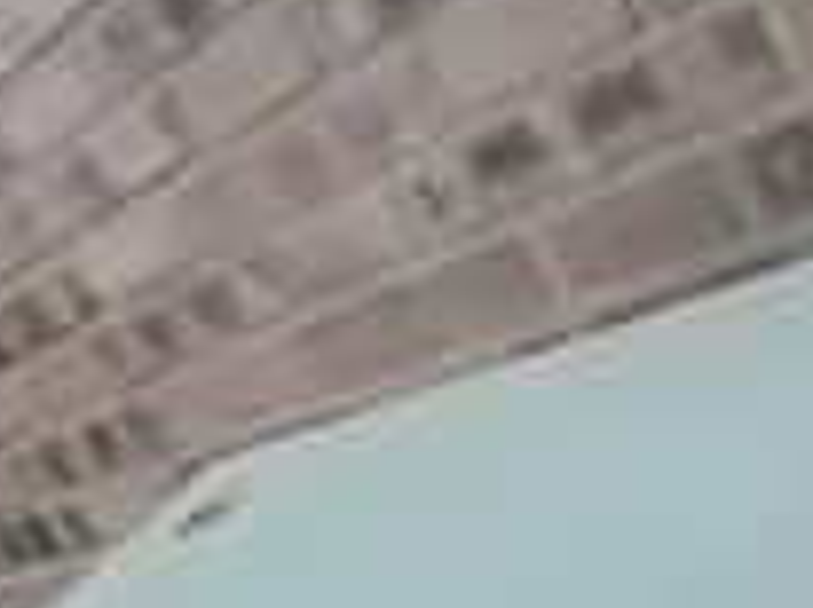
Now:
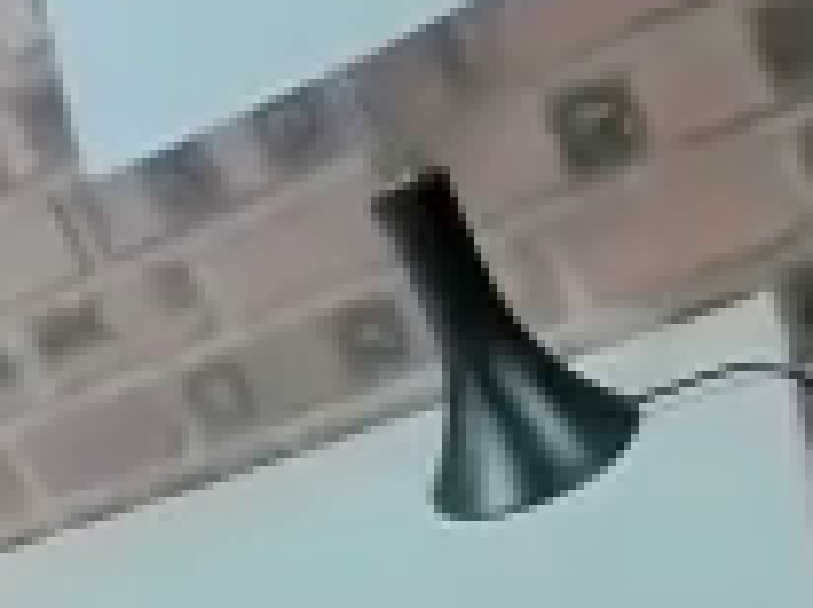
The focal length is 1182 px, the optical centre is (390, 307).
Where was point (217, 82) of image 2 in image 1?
out of view
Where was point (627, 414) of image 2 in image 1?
out of view
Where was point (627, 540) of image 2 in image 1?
out of view
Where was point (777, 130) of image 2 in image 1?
out of view
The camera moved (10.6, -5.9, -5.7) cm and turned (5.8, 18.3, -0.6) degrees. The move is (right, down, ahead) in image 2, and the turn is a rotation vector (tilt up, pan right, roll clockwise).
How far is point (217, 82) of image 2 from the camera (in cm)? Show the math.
In image 1: out of view, so can't triangulate
Estimated depth ≈ 37.0 cm
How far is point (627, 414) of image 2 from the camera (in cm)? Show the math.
In image 1: out of view, so can't triangulate
Estimated depth ≈ 49.3 cm
